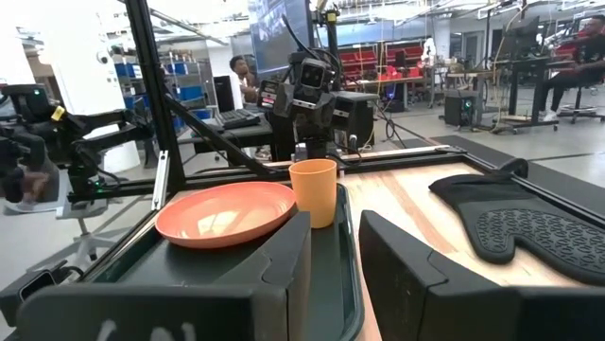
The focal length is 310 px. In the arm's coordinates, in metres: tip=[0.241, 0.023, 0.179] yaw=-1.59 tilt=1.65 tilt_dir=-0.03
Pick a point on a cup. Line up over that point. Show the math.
Cup: pixel (312, 192)
Going straight down, the gripper lands: below the image
Gap right in the image ≈ -0.010 m
Gap up in the image ≈ 0.361 m
Image right, in the arm's axes = (cos(yaw), sin(yaw)) = (cos(-1.59), sin(-1.59)) = (-0.019, -1.000)
Image up, in the arm's axes = (-sin(yaw), cos(yaw)) = (1.000, -0.019)
Move = gap right × image right + gap up × image up = -0.010 × (-0.019, -1.000) + 0.361 × (1.000, -0.019) = (0.361, 0.003) m
Target = tip + move = (0.241, 0.023) + (0.361, 0.003) = (0.602, 0.026) m
Distance to move = √(0.361² + 0.003²) = 0.361 m
Lined up to begin with (within 0.02 m)? 0.361 ≥ 0.02, so no
